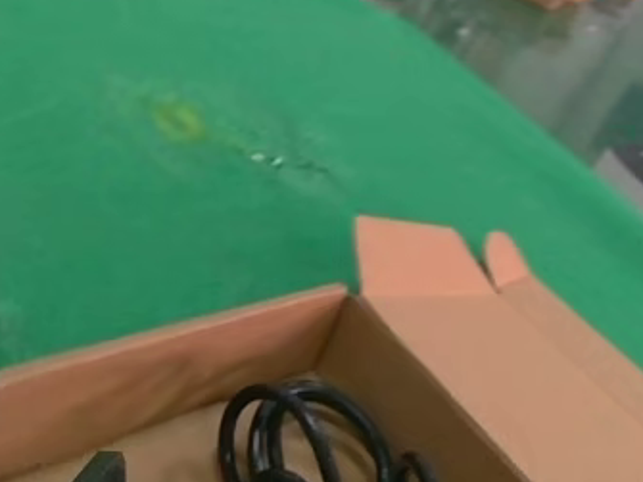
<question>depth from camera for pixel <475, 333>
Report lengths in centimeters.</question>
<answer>42.5cm</answer>
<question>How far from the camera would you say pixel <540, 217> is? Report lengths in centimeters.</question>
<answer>63.6cm</answer>
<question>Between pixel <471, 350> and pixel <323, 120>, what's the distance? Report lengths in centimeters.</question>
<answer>28.1cm</answer>
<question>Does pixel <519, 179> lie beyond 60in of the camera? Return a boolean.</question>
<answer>false</answer>
